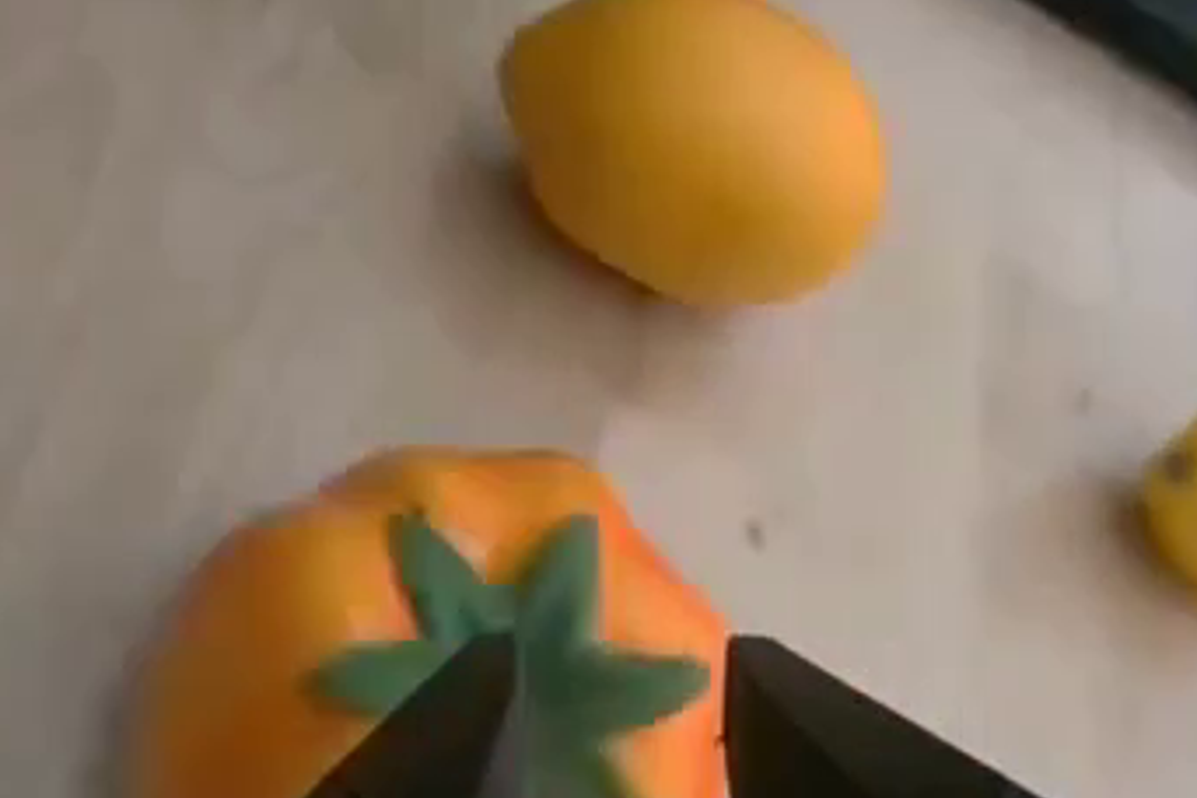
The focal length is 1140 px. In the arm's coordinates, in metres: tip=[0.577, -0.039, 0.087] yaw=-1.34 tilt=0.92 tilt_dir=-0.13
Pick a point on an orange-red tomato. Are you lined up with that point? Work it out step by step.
Orange-red tomato: pixel (456, 544)
Where the gripper would land if lowered straight down: (562, 726)
Error right in the image ≈ -0.010 m
Error up in the image ≈ 0.023 m
Image right, in the arm's axes = (cos(yaw), sin(yaw)) = (cos(-1.34), sin(-1.34)) = (0.229, -0.973)
Image up, in the arm's axes = (-sin(yaw), cos(yaw)) = (0.973, 0.229)
Move = error right × image right + error up × image up = -0.010 × (0.229, -0.973) + 0.023 × (0.973, 0.229) = (0.020, 0.015) m
Target = tip + move = (0.577, -0.039) + (0.020, 0.015) = (0.597, -0.024) m
Distance to move = √(0.020² + 0.015²) = 0.025 m
Lined up (within 0.02 m)? 0.025 ≥ 0.02, so no
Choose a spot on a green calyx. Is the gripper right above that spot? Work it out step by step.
Green calyx: pixel (603, 691)
Where the gripper would land if lowered straight down: (562, 726)
Error right in the image ≈ 0.004 m
Error up in the image ≈ 0.005 m
Image right, in the arm's axes = (cos(yaw), sin(yaw)) = (cos(-1.34), sin(-1.34)) = (0.229, -0.973)
Image up, in the arm's axes = (-sin(yaw), cos(yaw)) = (0.973, 0.229)
Move = error right × image right + error up × image up = 0.004 × (0.229, -0.973) + 0.005 × (0.973, 0.229) = (0.006, -0.003) m
Target = tip + move = (0.577, -0.039) + (0.006, -0.003) = (0.583, -0.042) m
Distance to move = √(0.006² + (-0.003)²) = 0.007 m
Lined up (within 0.02 m)? 0.007 < 0.02, so yes
